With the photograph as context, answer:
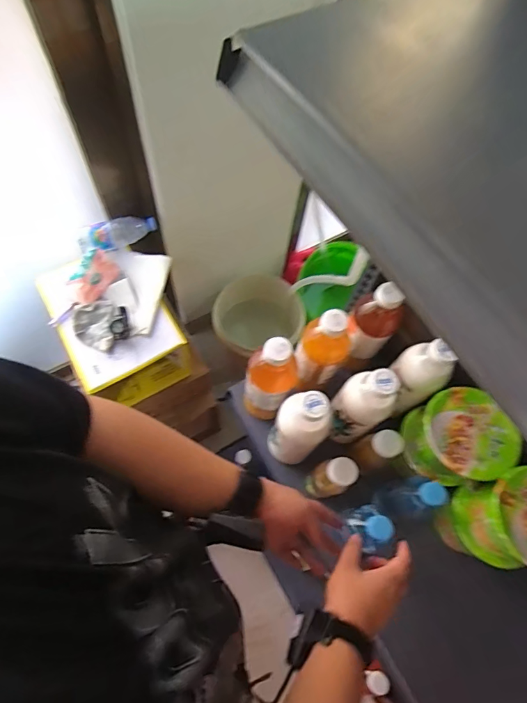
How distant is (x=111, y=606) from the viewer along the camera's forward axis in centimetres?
29.7

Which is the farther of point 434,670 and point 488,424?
point 434,670

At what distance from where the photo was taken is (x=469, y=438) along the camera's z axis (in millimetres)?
639

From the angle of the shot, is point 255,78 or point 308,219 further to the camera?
point 308,219

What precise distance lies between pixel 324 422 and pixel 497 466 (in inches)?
9.99

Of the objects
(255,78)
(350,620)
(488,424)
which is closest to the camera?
(255,78)

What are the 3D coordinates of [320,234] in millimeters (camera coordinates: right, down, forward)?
(241, -510, 1817)

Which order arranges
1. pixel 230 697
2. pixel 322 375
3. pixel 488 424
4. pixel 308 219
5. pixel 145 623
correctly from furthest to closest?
pixel 308 219, pixel 322 375, pixel 488 424, pixel 230 697, pixel 145 623

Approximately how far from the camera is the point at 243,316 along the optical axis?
5.399 ft

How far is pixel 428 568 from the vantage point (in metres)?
0.889

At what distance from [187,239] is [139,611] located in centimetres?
120.1

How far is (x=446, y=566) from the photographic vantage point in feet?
2.893

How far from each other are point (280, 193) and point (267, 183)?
5.9cm

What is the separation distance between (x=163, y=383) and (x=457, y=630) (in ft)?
2.759

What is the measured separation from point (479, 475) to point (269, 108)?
0.565m

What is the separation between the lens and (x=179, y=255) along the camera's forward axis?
1.401m

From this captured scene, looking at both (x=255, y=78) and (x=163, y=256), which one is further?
(x=163, y=256)

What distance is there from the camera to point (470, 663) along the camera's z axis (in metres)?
0.807

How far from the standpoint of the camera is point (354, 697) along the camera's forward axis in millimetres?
433

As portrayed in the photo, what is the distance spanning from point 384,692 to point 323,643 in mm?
698

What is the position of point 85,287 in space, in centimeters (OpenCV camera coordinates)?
(-43.6, -15.9, 100.0)

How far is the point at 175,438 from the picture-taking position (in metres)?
0.514

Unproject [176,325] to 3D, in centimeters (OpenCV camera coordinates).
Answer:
(-21.5, -6.6, 101.5)
